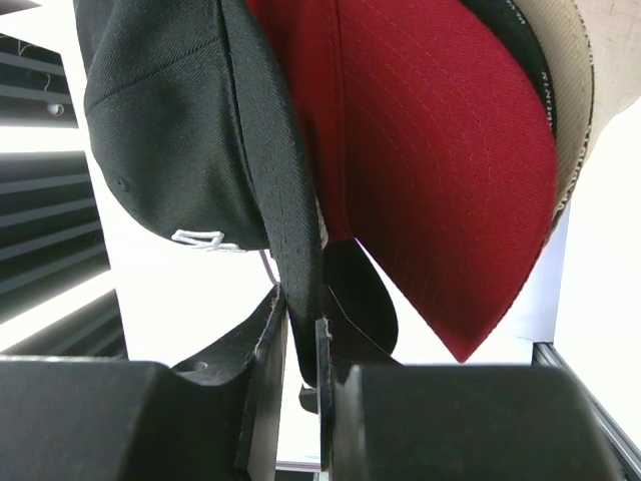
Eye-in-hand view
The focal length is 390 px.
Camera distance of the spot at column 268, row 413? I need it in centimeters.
Around 8.8 cm.
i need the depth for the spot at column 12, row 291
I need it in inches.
Around 73.5 in.
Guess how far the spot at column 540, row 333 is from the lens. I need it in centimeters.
Around 80.8 cm.
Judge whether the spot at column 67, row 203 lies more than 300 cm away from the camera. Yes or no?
No.
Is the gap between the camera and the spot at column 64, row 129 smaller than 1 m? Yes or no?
No.
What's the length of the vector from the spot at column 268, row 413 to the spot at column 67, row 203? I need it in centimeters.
Around 252.6 cm.
